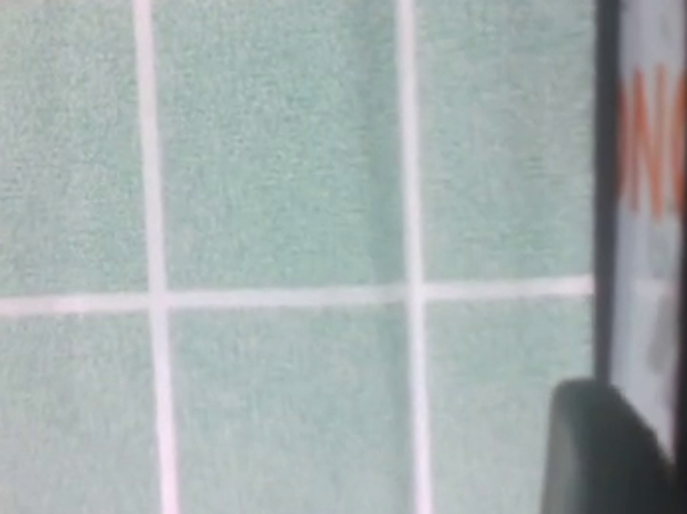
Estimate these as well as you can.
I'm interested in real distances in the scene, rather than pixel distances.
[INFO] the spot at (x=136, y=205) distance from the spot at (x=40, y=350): 1.0 in
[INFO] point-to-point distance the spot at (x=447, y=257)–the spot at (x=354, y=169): 0.7 in
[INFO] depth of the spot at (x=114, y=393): 7.1 in
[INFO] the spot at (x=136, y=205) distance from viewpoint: 7.0 in
